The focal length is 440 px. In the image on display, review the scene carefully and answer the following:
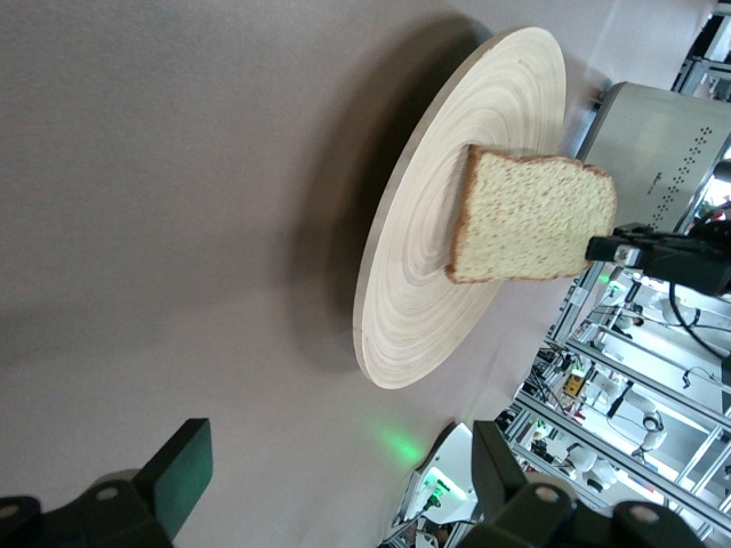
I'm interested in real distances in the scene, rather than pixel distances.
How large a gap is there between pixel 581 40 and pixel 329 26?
40.0cm

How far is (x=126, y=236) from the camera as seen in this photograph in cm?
18.1

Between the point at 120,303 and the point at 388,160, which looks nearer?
the point at 120,303

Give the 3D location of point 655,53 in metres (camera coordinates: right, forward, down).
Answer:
(0.526, 0.807, -0.416)

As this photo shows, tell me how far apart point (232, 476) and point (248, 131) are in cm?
25.0

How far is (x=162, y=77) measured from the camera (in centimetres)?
16.4

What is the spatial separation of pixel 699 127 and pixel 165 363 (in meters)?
0.679

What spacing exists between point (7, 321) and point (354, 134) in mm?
189

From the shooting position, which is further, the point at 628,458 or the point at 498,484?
the point at 628,458

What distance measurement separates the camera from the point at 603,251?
42.5 cm

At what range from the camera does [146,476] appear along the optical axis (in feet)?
0.378

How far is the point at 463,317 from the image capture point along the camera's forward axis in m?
0.466

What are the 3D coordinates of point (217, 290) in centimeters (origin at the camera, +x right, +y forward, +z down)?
(-8.0, 23.2, 0.6)

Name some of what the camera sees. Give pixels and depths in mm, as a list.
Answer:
- plate (435, 285): 420 mm
- toast (532, 217): 392 mm

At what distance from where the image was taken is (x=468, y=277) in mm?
407

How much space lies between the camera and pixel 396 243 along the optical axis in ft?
1.055

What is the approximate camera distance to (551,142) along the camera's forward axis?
0.429m

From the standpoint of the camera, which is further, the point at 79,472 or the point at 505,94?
the point at 505,94
